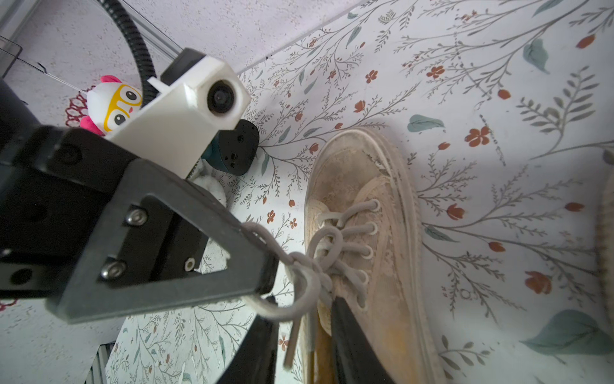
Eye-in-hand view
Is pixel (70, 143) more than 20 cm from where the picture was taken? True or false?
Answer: false
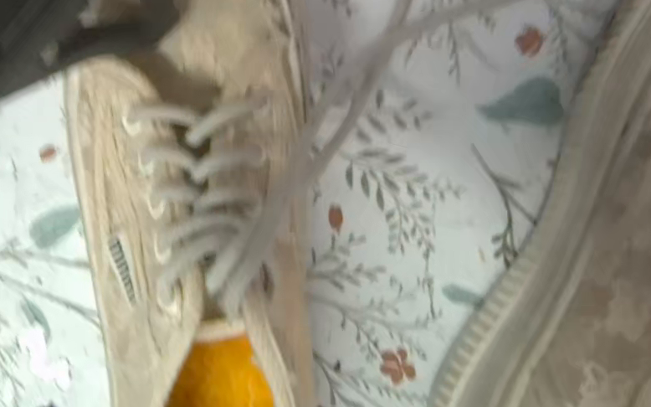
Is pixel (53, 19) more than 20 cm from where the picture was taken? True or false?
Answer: false
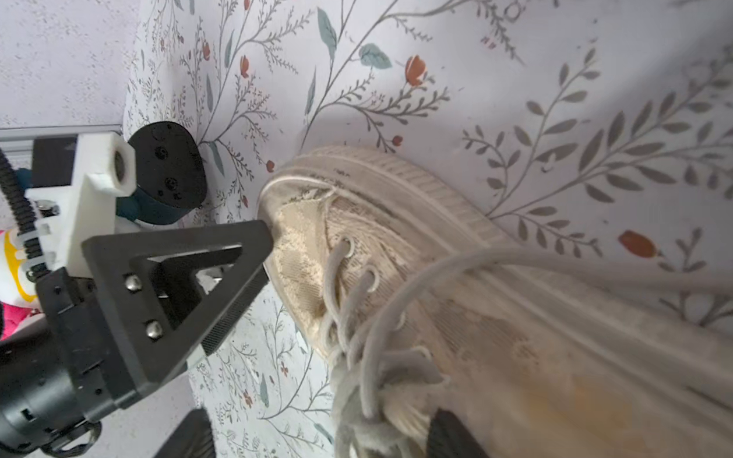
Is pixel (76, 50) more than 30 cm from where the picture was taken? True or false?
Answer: true
